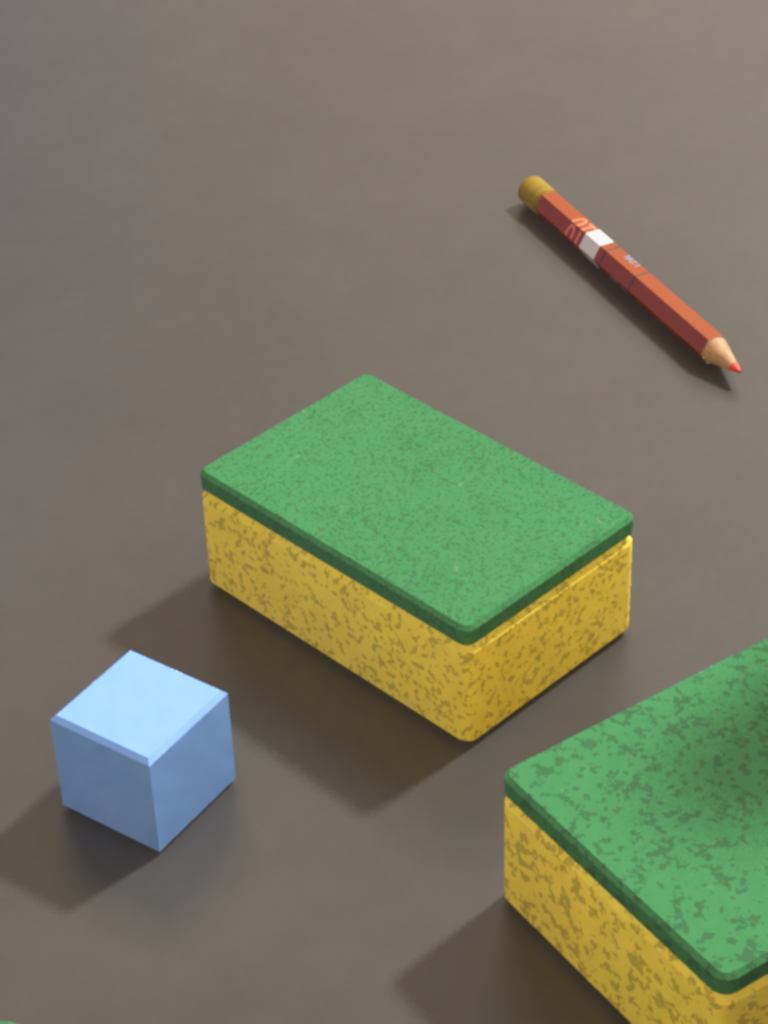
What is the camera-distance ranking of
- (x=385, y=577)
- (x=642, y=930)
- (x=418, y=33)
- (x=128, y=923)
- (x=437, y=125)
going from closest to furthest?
(x=642, y=930)
(x=128, y=923)
(x=385, y=577)
(x=437, y=125)
(x=418, y=33)

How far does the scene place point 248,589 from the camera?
589 mm

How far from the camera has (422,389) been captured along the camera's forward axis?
67.2 cm

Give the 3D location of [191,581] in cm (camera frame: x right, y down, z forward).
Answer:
(-5.0, 1.8, 60.5)

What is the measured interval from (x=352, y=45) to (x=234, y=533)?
32.1 cm

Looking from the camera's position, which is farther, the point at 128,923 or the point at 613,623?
the point at 613,623

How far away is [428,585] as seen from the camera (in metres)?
0.54

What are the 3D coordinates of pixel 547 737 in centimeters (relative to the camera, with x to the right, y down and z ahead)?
(3.9, 5.3, 55.4)

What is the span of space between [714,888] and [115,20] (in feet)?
1.68

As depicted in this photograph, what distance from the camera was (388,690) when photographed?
22.19 inches

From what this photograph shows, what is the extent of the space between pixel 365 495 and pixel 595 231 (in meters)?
0.19

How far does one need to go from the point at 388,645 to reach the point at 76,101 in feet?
1.11

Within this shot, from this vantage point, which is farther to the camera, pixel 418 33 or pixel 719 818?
pixel 418 33

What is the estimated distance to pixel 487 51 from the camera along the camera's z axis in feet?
2.77

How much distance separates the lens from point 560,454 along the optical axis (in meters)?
0.65

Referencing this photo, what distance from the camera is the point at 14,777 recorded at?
54.8 cm

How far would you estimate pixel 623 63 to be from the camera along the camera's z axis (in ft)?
2.73
